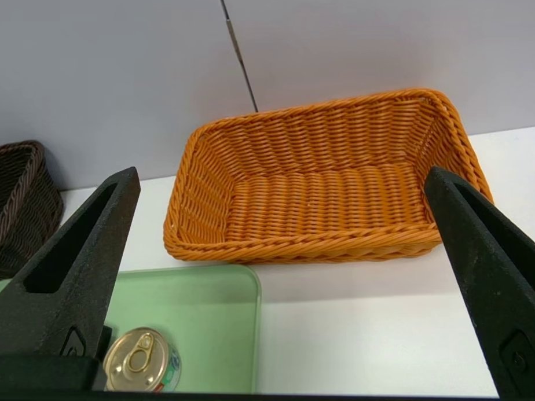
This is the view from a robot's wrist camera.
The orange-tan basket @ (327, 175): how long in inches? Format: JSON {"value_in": 11.9}
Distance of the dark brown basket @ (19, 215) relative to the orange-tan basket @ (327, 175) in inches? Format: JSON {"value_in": 15.2}
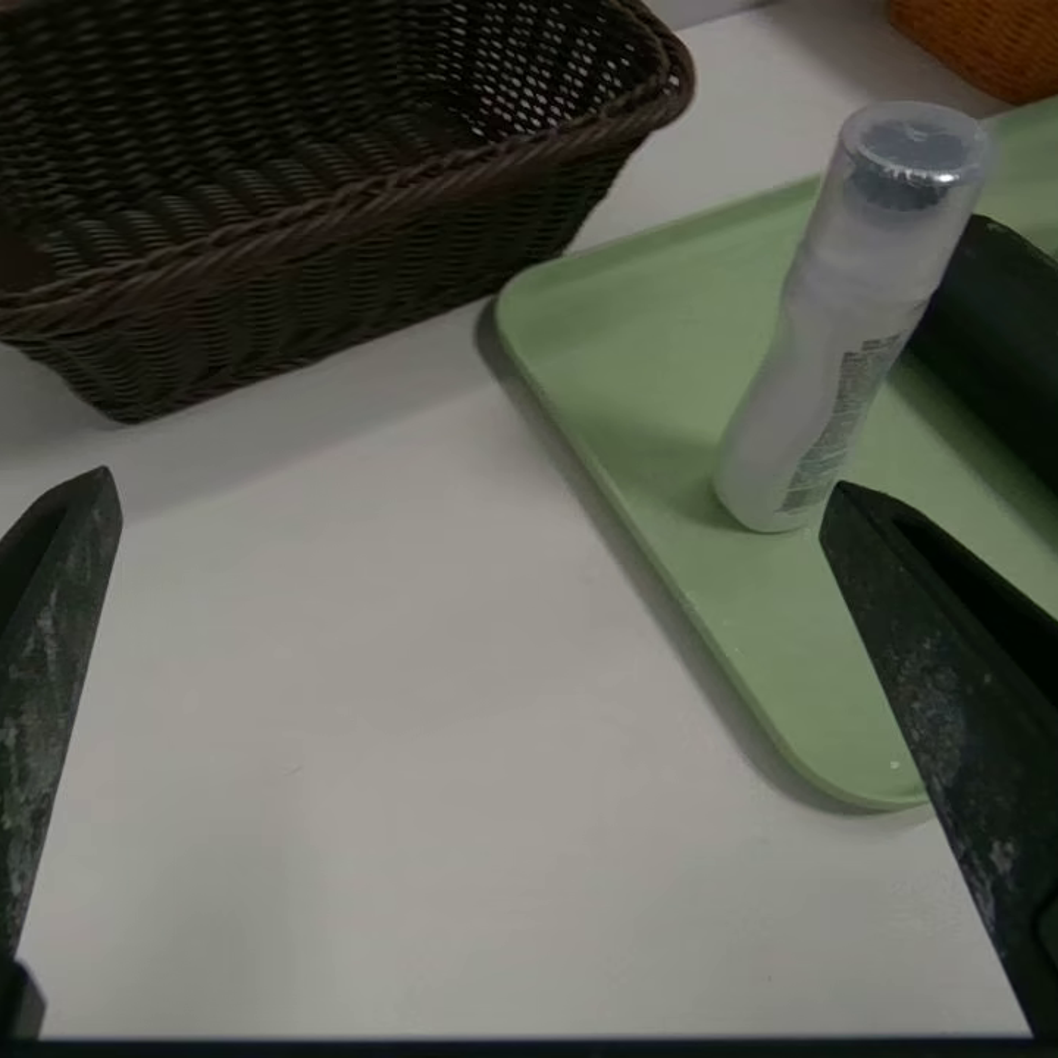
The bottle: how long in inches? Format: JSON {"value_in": 5.9}
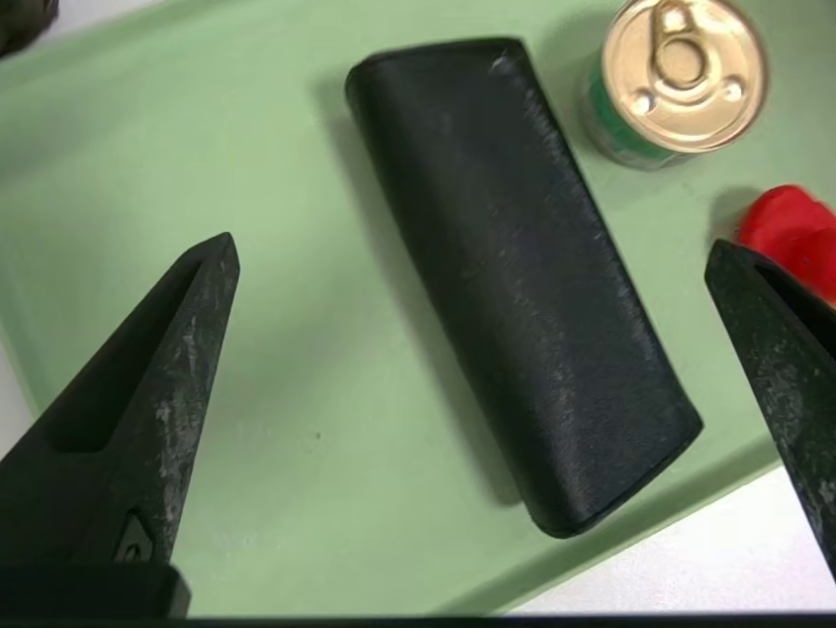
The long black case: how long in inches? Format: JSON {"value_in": 6.8}
